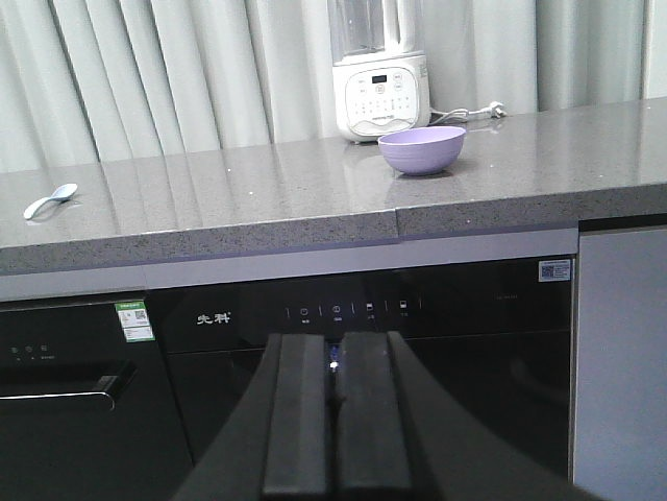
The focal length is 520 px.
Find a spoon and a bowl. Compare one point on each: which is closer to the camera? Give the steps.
Spoon: pixel (64, 192), depth ≈ 97.2 cm
Bowl: pixel (418, 151), depth ≈ 75.2 cm
Comparison: 75.2 < 97.2
Closer: bowl
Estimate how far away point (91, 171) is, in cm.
125.1
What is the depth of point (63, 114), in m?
1.331
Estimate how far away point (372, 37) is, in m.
1.111
